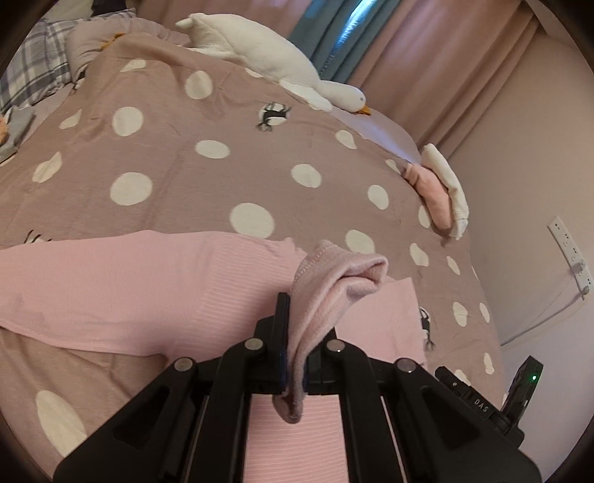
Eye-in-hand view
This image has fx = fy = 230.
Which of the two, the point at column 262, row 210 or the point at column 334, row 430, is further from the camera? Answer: The point at column 262, row 210.
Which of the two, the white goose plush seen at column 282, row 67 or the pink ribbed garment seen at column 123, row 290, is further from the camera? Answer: The white goose plush.
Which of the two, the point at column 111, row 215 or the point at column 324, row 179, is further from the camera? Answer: The point at column 324, row 179.
